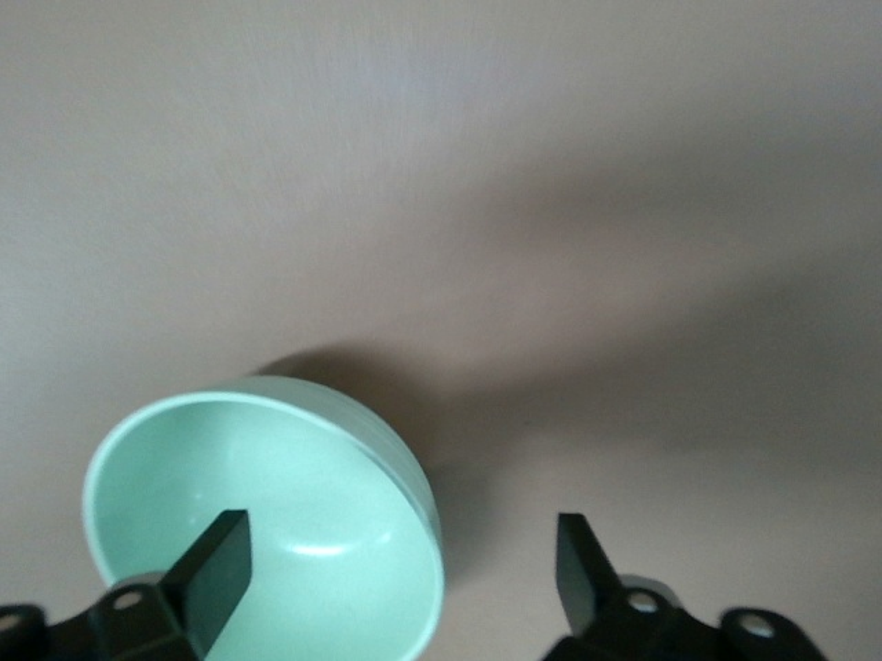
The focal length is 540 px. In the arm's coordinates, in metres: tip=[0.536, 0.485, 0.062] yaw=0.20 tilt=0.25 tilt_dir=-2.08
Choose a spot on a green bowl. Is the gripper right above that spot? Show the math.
Green bowl: pixel (347, 581)
Where the gripper would land: (416, 506)
Gap right in the image ≈ -0.037 m
Gap up in the image ≈ -0.062 m
Image right, in the arm's axes = (cos(yaw), sin(yaw)) = (cos(0.20), sin(0.20)) = (0.980, 0.199)
Image up, in the arm's axes = (-sin(yaw), cos(yaw)) = (-0.199, 0.980)
Move = gap right × image right + gap up × image up = -0.037 × (0.980, 0.199) + (-0.062) × (-0.199, 0.980) = (-0.024, -0.068) m
New position = tip + move = (0.536, 0.485) + (-0.024, -0.068) = (0.512, 0.417) m
Distance to move = √((-0.024)² + (-0.068)²) = 0.072 m
Lined up (within 0.02 m)? 0.072 ≥ 0.02, so no
